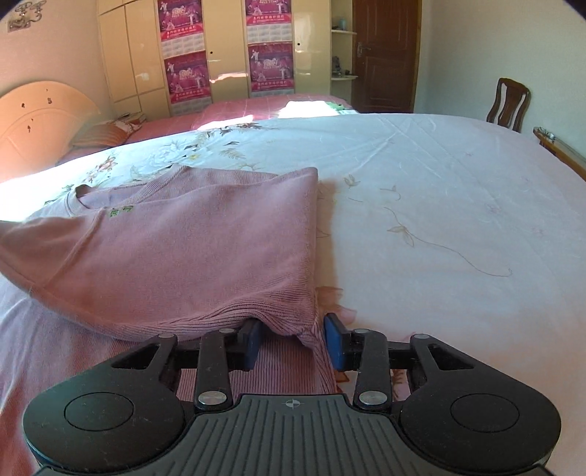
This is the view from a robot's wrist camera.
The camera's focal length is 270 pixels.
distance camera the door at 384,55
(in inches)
The depth is 92.3 inches.
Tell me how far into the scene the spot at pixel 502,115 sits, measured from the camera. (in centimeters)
Approximately 155.5 centimeters.
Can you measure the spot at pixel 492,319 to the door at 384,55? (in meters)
About 3.269 meters.
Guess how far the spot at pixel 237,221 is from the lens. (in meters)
Roughly 0.217 meters.
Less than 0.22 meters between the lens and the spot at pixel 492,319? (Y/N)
Y.
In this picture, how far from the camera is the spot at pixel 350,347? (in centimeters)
Looks like 9.1 centimeters.
